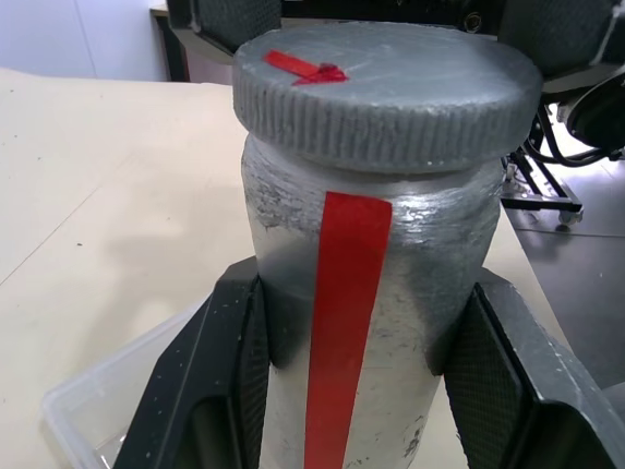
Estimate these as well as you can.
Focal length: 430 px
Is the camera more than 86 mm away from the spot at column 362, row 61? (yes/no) no
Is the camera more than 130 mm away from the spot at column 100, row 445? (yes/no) yes
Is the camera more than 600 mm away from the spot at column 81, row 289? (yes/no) no
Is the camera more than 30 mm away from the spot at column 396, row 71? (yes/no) yes
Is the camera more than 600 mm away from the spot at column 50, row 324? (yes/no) no
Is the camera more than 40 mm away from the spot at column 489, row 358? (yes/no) yes
